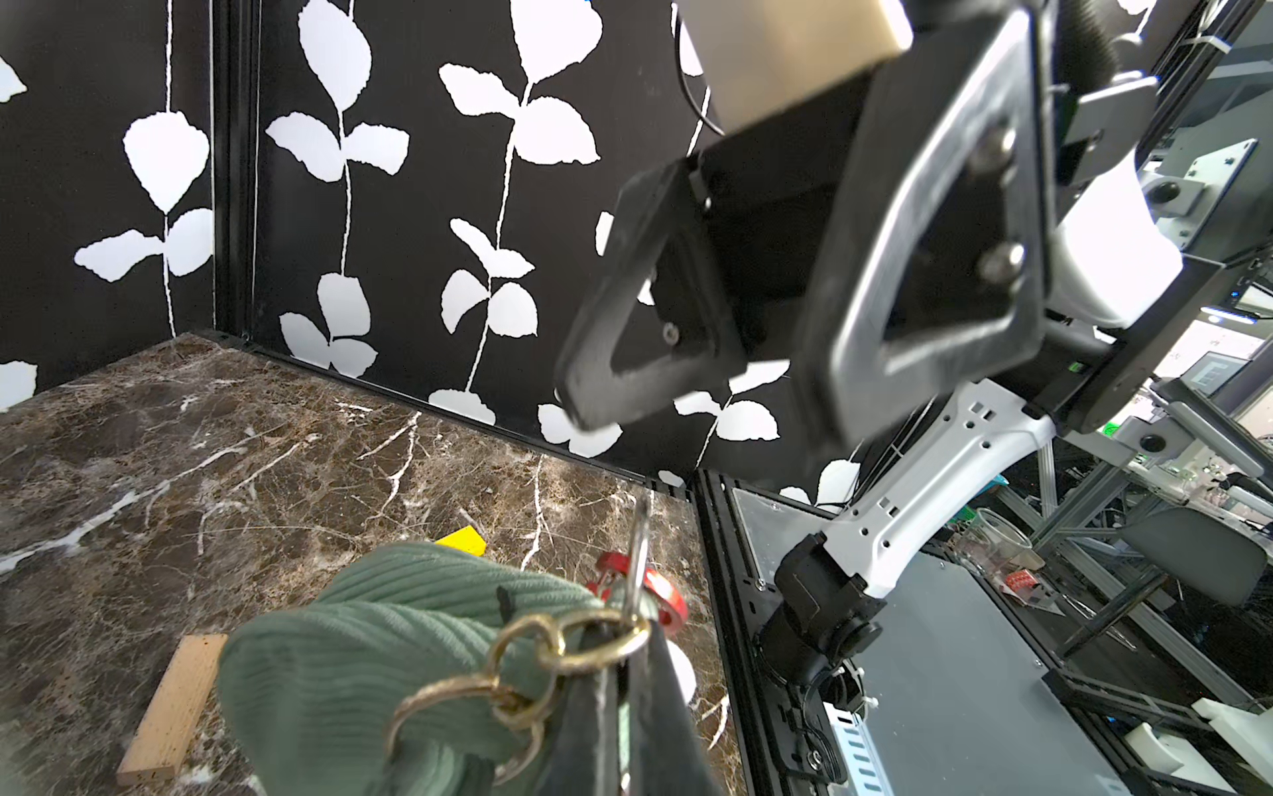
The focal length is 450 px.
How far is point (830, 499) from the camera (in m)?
0.78
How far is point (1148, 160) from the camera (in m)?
0.21
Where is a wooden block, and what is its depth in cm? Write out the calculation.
Position in the image: (161, 741)
Endpoints: (152, 699), (198, 722)
Apparent size = sqrt((198 - 152)^2 + (722 - 699)^2) = 51 px
Physical size: about 3.1 cm
Depth = focal length * physical size / apparent size = 450 * 3.1 / 51 = 27.4 cm
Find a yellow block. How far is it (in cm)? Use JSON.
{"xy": [471, 537], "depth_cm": 45.0}
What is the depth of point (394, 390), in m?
0.69
